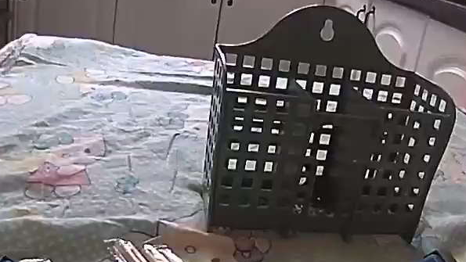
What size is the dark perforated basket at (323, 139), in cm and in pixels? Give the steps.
Real span ≈ 17.6 cm
Opposite edges: (323, 231), (340, 8)
Span in the image = sqrt((340 - 323)^2 + (231 - 8)^2) = 224 px
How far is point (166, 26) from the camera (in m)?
1.879
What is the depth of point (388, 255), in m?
0.339
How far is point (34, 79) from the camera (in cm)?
59.3
